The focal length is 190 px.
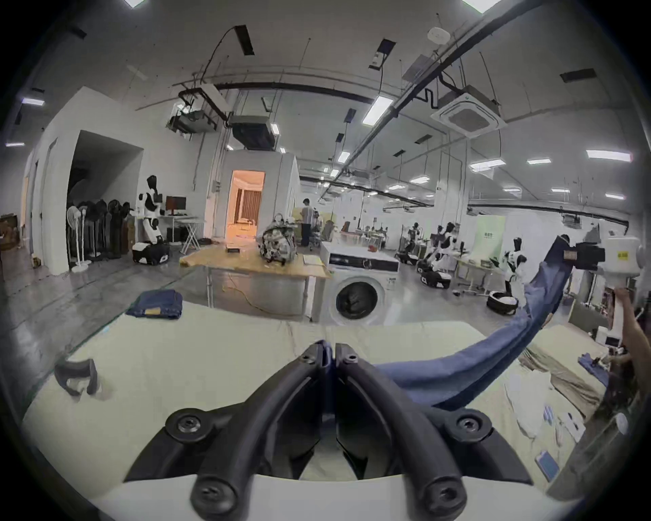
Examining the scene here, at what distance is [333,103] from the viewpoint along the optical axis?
5177mm

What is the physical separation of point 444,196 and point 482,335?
6.409 m

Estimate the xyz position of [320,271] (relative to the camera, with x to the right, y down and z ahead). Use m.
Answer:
(-0.038, 0.066, 1.272)

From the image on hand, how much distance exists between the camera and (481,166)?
3.713 m

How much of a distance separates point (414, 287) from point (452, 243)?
1.351m

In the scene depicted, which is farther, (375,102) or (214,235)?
(214,235)

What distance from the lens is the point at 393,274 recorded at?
1.481 metres

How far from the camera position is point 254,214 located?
20.292ft

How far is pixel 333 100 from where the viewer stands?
4.984 m

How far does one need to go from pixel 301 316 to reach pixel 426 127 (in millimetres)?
7560

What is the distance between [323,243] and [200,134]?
19.091 feet

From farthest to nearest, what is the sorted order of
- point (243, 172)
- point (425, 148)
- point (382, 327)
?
point (425, 148), point (243, 172), point (382, 327)

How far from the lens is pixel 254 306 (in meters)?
2.073

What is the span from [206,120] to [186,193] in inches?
86.95

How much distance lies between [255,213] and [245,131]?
9.052ft

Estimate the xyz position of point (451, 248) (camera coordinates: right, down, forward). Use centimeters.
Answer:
(286.8, -29.8, 381.8)

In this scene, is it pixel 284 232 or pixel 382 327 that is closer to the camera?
pixel 382 327

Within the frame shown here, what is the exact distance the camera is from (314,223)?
6596mm

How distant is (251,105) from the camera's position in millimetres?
5178

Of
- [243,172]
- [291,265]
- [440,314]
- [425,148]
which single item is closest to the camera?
[291,265]

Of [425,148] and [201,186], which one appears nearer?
[201,186]

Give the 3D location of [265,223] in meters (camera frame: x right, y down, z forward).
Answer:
(-1.925, -1.215, 5.940)

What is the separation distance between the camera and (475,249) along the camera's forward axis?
4365mm
